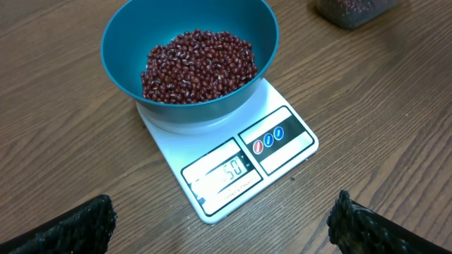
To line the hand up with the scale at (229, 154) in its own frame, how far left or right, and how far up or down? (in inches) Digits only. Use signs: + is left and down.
-0.1, 2.4

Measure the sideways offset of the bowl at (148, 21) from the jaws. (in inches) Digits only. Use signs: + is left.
3.5

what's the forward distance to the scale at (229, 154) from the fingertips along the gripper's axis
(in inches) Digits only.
5.4

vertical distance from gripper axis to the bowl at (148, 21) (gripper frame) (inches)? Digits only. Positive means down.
-2.6

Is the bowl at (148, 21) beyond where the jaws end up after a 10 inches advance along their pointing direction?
No

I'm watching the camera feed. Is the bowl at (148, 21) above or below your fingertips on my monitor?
Above

